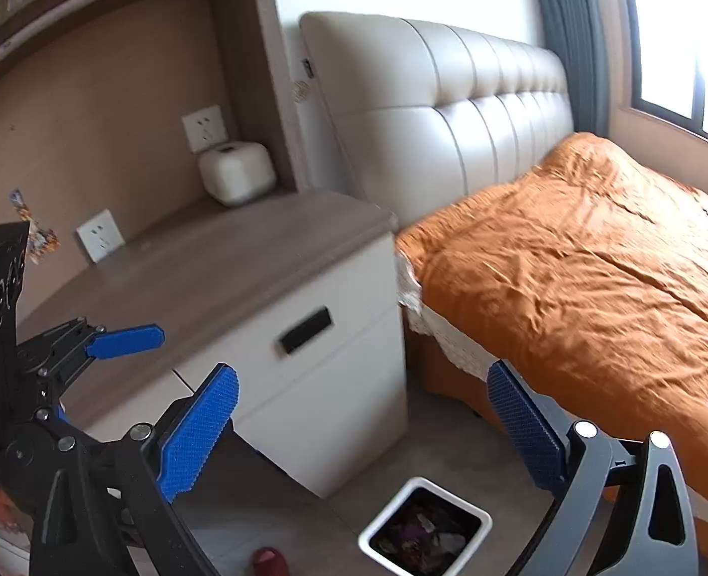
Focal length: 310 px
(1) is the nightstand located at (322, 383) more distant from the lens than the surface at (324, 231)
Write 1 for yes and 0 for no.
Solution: 1
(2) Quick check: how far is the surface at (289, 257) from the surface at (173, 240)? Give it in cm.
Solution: 26.4 cm.
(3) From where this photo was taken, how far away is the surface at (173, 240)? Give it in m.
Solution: 0.459 m.
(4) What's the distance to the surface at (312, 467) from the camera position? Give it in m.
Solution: 0.573 m.
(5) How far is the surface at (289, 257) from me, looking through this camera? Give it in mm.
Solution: 350 mm.
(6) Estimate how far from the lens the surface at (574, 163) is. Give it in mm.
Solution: 1019 mm.
